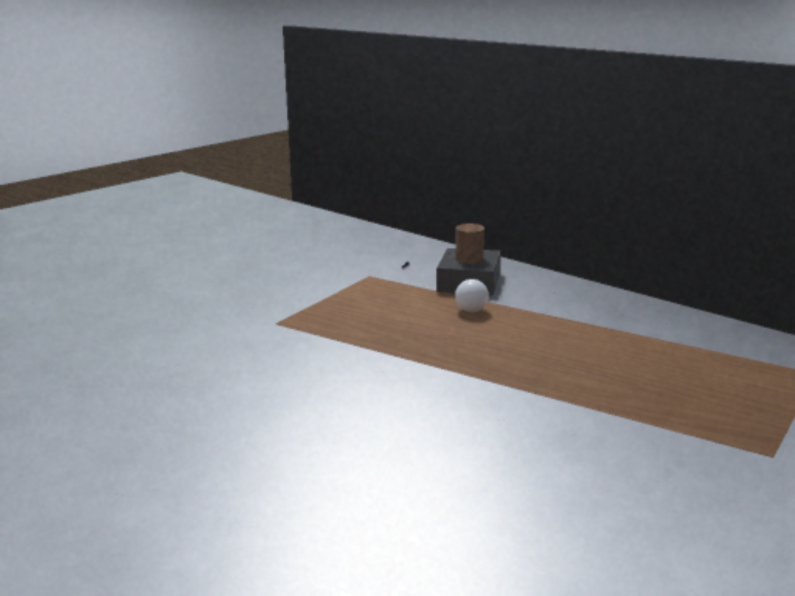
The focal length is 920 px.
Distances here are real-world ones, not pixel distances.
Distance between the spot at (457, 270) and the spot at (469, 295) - 3 inches
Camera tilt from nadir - 69 degrees
